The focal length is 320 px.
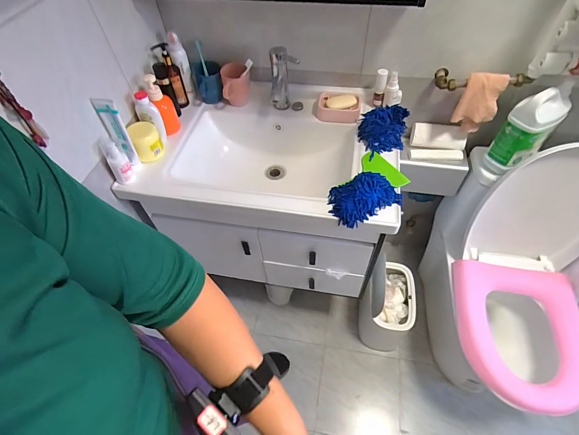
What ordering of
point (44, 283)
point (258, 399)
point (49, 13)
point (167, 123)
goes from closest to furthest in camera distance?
point (44, 283) → point (258, 399) → point (49, 13) → point (167, 123)

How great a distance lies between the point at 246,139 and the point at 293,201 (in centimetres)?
39.8

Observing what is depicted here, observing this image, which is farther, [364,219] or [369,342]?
[369,342]

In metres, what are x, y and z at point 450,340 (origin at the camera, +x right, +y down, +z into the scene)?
(0.609, 0.465, 1.216)

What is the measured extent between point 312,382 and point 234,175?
0.833 meters

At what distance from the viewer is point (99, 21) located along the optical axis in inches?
28.58

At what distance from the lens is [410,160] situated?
3.315ft

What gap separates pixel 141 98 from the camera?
0.839 meters

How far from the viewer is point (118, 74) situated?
2.623 ft

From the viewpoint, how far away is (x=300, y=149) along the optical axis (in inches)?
40.95

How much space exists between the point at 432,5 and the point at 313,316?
1.136 metres

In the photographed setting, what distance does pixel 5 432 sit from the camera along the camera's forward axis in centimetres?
15.5

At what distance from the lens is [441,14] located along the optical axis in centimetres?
78.2

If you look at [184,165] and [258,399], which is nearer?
[258,399]

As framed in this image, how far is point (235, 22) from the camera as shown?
40.58 inches

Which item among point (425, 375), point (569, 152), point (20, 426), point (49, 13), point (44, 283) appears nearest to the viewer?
point (20, 426)

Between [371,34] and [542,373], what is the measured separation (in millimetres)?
1055

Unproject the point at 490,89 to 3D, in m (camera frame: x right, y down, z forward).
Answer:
(0.514, -0.327, 0.819)

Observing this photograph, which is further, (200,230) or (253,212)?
(200,230)

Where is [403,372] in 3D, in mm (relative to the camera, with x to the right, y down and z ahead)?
(440, 597, 1232)

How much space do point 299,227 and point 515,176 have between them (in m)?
0.582

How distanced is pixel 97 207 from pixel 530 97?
0.924 metres

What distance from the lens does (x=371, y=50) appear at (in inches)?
36.60
